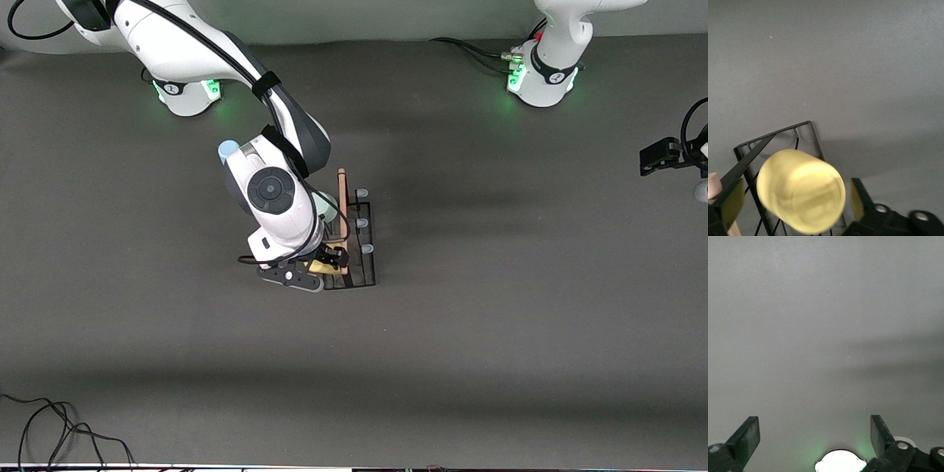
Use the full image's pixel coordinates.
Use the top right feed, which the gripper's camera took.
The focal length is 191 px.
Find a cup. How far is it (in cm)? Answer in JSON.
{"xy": [802, 189], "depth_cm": 13.8}
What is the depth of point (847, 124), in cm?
29.2
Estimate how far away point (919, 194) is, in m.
0.304
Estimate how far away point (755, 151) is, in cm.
23.0
